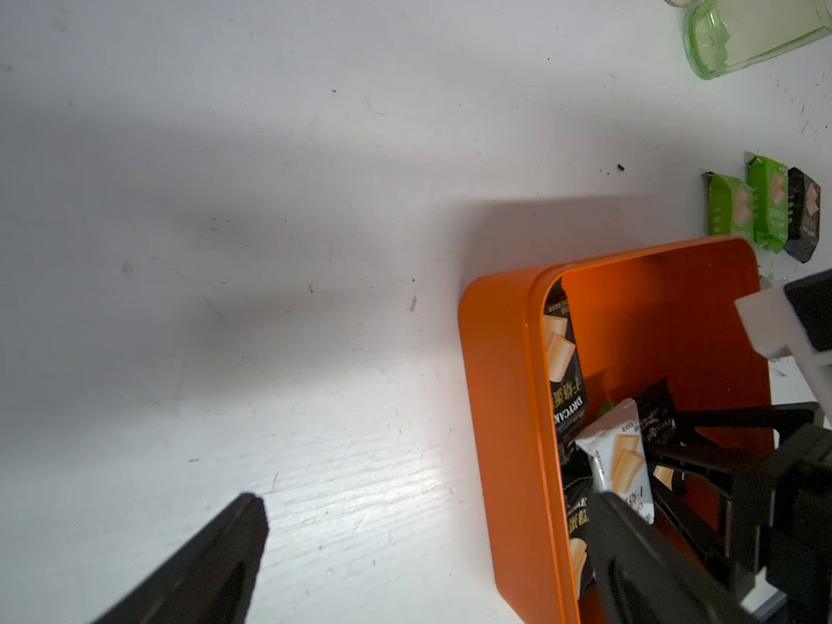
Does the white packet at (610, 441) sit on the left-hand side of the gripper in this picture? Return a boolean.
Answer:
false
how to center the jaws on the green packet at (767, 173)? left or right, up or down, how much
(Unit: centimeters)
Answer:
30.9 centimetres to the right, 4.6 centimetres up
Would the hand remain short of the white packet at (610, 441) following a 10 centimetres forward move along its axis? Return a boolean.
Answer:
false
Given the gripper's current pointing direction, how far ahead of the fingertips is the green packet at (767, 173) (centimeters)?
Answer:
approximately 27.4 centimetres
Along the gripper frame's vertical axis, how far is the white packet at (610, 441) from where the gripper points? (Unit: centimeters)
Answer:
6.1 centimetres down
